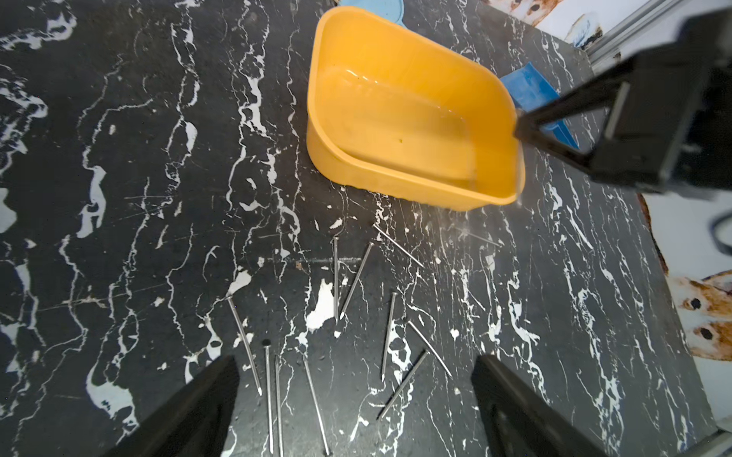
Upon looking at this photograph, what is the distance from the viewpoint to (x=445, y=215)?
0.32 m

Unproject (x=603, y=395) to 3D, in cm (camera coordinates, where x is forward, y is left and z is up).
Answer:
(35.6, -30.9, -20.3)

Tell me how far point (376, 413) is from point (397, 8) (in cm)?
46.6

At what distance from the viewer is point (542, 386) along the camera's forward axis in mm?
317

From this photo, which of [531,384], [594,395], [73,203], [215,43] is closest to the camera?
[73,203]

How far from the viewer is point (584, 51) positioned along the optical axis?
0.62 meters

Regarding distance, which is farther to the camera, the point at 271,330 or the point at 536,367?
the point at 536,367

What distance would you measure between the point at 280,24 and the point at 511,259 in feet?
1.27

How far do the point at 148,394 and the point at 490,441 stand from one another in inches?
8.32

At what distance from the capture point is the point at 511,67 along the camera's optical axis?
46.2 centimetres

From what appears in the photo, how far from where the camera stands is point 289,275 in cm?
23.0

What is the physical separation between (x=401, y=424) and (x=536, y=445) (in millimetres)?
208

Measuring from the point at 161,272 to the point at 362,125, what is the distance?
0.23m

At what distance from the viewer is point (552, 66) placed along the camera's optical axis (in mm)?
524

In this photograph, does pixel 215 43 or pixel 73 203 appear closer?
pixel 73 203

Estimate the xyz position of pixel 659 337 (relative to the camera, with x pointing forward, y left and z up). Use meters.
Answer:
(0.442, -0.473, -0.164)

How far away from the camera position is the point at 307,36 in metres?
0.30

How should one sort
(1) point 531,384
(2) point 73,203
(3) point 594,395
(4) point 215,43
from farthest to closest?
1. (3) point 594,395
2. (1) point 531,384
3. (4) point 215,43
4. (2) point 73,203

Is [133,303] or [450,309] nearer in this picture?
[133,303]

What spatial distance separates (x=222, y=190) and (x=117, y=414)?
0.521ft

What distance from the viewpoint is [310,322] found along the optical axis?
0.746ft

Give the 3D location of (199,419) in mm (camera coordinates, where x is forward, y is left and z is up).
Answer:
(74, 48, -51)

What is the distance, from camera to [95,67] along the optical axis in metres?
0.20
